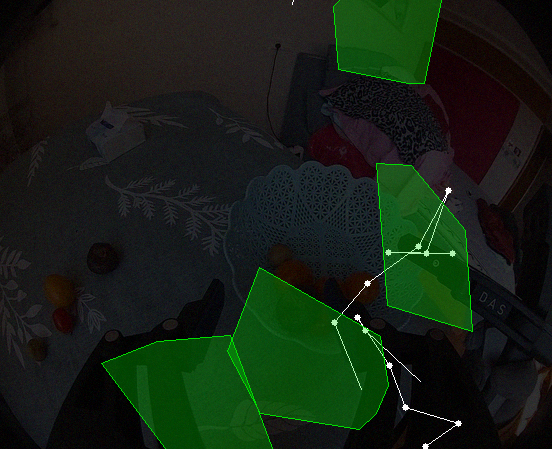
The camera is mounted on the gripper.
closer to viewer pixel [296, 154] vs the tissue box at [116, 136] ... tissue box at [116, 136]
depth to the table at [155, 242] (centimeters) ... 22
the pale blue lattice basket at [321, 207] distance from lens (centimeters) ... 28
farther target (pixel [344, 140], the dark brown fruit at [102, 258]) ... pixel [344, 140]
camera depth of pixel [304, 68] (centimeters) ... 121
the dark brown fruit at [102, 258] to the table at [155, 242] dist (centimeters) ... 7
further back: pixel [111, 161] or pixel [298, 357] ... pixel [111, 161]
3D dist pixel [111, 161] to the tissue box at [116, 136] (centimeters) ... 5
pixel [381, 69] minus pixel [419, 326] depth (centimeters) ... 114
